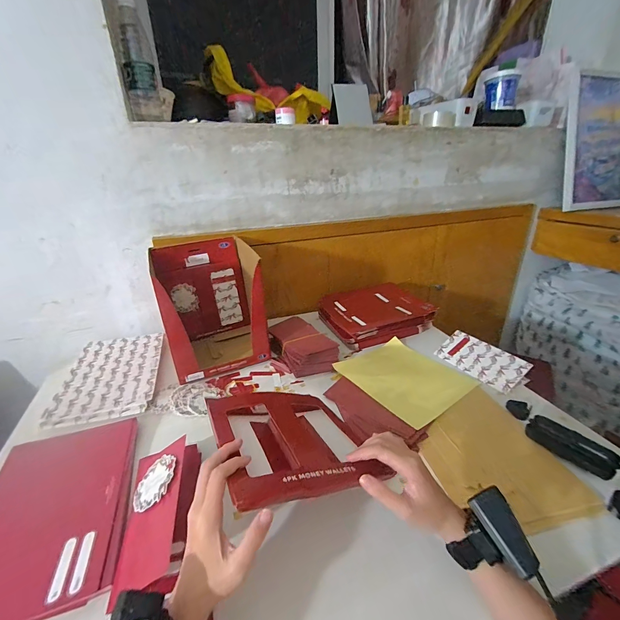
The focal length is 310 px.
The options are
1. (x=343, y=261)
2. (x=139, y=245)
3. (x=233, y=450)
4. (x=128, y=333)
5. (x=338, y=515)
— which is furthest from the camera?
(x=343, y=261)

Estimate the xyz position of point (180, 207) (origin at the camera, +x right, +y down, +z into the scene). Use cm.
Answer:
(-31.1, -24.6, 74.0)

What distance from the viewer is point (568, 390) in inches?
47.00

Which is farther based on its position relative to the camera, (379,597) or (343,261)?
(343,261)

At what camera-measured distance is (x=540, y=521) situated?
1.308 ft

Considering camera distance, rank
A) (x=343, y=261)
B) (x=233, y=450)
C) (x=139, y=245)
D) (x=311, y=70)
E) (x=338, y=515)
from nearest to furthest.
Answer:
(x=233, y=450) < (x=338, y=515) < (x=139, y=245) < (x=343, y=261) < (x=311, y=70)

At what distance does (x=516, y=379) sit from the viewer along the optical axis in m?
0.621

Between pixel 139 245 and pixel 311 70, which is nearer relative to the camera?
pixel 139 245

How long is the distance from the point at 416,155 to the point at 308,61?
76.2cm

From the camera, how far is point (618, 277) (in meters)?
1.061

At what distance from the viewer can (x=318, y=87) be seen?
131.4 cm

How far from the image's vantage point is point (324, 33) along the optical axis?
1.233 meters

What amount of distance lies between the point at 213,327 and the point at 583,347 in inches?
51.94

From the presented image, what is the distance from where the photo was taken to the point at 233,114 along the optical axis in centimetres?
95.3

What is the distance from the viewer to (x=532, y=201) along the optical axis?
1.174m

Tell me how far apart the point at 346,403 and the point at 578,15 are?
1535mm

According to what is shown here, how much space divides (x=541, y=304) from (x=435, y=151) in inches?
31.75

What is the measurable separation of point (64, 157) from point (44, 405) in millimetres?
495

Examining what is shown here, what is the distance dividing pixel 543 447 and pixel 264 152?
82.9 centimetres

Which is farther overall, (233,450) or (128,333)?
(128,333)

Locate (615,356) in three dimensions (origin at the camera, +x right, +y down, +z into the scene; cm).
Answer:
(106.4, 16.3, 107.8)

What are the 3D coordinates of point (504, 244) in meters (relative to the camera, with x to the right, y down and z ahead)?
(0.737, -0.248, 1.175)

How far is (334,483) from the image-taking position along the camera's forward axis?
0.341 m
